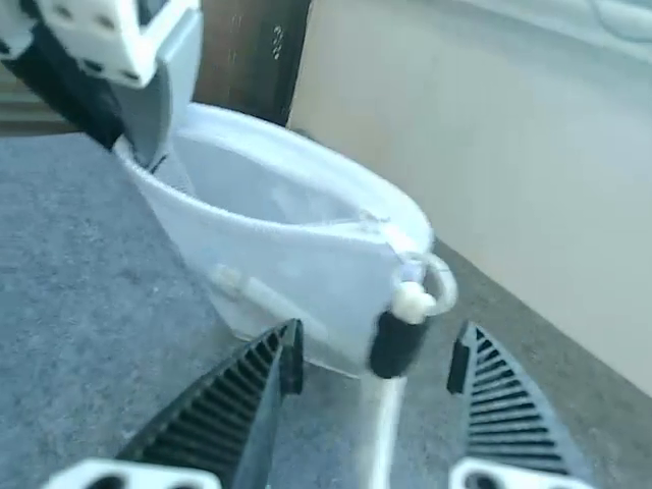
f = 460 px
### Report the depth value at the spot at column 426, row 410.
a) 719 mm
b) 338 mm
b)

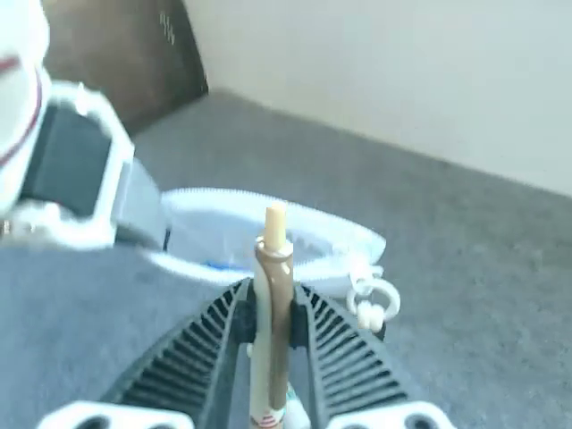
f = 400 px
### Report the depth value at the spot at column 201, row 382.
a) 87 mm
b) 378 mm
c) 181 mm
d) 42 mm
a)

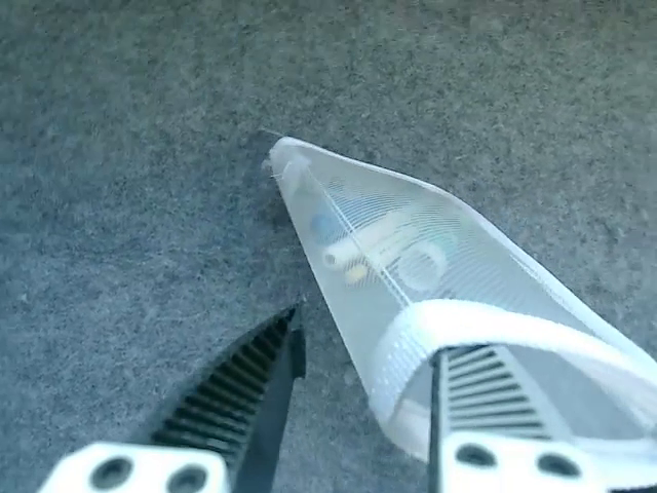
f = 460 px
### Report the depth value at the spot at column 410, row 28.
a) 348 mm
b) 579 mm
a)

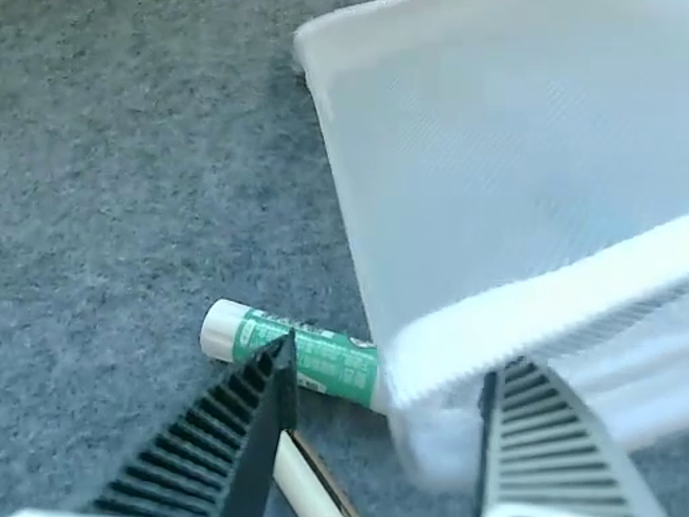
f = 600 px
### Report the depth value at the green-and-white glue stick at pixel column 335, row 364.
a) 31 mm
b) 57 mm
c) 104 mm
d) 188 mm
d)

